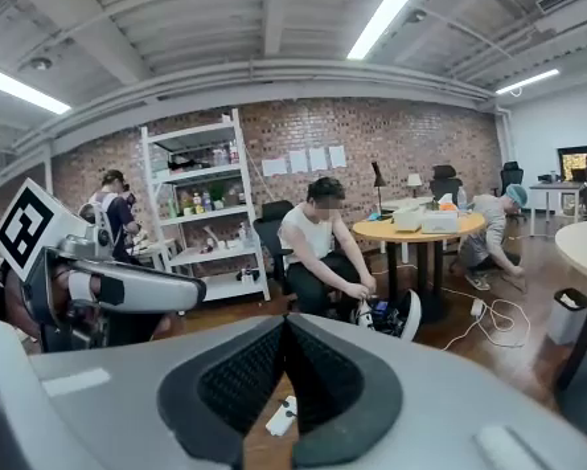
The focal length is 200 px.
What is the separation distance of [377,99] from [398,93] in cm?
42.9

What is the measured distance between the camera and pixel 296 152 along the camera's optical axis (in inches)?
95.53

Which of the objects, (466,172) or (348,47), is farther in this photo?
(466,172)

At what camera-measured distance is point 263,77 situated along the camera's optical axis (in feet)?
6.27

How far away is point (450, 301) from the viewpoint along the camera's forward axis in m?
1.42

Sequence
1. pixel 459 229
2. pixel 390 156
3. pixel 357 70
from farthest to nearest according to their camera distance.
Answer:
pixel 390 156 > pixel 357 70 > pixel 459 229

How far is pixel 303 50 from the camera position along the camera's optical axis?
6.426ft

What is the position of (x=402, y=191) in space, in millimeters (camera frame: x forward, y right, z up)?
(2810, 1697, 654)

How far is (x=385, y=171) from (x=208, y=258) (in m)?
2.64

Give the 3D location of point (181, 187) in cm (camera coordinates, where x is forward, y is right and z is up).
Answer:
(219.8, -137.5, 56.8)

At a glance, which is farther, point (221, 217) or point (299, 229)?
point (221, 217)

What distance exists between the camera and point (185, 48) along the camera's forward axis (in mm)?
1487

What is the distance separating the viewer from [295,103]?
2.31 m

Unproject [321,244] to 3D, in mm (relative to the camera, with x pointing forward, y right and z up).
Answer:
(1369, 197, -65)

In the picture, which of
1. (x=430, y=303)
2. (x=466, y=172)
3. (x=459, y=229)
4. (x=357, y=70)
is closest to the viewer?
(x=459, y=229)

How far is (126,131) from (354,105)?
3222mm

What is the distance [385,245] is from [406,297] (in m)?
1.80

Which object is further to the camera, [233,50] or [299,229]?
[233,50]

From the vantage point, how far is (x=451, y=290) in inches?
60.89

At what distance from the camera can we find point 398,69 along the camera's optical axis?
1.98 m

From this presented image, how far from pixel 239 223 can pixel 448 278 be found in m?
2.42

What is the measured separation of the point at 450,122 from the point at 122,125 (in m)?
5.39

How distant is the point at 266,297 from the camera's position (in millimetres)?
2022
